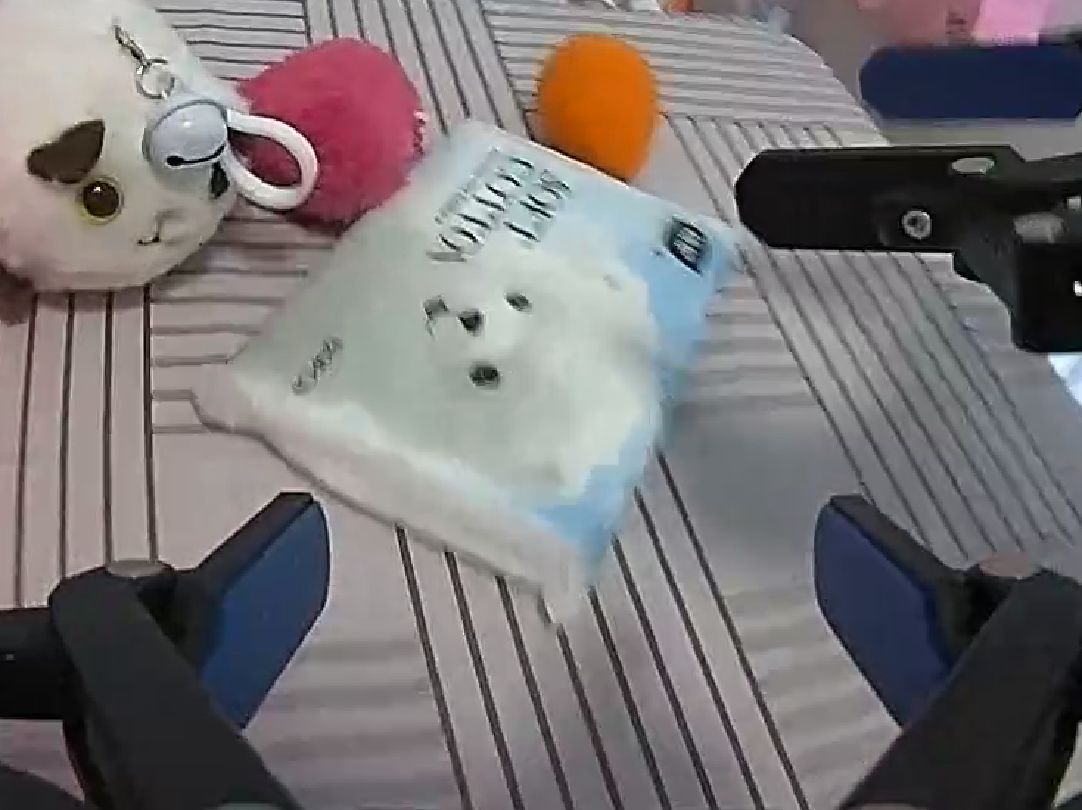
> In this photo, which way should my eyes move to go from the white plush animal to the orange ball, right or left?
Right
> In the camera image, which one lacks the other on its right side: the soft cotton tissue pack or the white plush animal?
The soft cotton tissue pack
